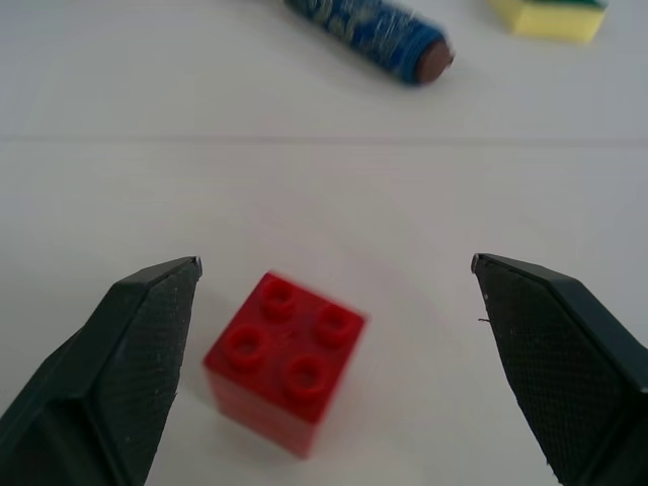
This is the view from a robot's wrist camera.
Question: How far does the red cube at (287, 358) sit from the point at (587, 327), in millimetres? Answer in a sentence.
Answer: The distance of the point at (587, 327) from the red cube at (287, 358) is about 67 mm.

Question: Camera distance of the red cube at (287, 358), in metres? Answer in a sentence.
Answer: The distance from the camera to the red cube at (287, 358) is 0.104 m.

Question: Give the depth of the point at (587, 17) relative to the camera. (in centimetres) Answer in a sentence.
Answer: Measured from the camera, the point at (587, 17) is 32.4 cm away.

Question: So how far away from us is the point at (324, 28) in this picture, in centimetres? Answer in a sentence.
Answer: The camera sees the point at (324, 28) at a depth of 28.7 cm.

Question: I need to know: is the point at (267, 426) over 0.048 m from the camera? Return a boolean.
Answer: true

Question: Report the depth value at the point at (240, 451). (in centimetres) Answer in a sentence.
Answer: The point at (240, 451) sits 11.3 cm from the camera.

